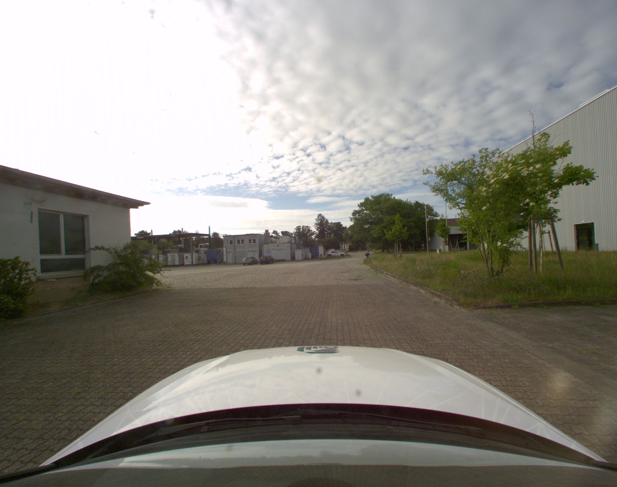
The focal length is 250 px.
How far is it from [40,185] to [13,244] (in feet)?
6.61

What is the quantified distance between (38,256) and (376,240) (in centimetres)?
7039

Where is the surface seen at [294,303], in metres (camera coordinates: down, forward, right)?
(1.75, 7.41, -0.40)

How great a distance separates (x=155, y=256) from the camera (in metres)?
11.8

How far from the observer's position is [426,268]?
395 inches

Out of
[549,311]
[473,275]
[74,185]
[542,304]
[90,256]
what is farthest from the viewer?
[90,256]

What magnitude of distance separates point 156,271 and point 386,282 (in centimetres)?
1006

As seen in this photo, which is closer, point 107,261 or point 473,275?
point 473,275

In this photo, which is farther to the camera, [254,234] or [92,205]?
[254,234]

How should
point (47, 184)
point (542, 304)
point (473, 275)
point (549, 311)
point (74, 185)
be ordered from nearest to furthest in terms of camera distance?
1. point (549, 311)
2. point (542, 304)
3. point (473, 275)
4. point (47, 184)
5. point (74, 185)

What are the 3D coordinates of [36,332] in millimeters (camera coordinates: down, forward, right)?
(1871, 5434, -5751)

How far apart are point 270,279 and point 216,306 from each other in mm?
7423

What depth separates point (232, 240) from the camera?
52493 millimetres

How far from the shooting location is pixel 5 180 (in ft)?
25.2

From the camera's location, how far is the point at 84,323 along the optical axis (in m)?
6.06

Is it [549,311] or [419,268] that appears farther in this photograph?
[419,268]

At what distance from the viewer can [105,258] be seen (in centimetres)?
1081

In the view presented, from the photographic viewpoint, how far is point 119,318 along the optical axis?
6.44m

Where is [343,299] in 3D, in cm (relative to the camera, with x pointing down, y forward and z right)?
(171, 773, 109)

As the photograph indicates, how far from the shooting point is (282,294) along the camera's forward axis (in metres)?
9.27

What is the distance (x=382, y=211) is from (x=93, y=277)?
213ft

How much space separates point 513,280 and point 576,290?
1.35 meters

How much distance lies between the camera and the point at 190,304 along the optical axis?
311 inches
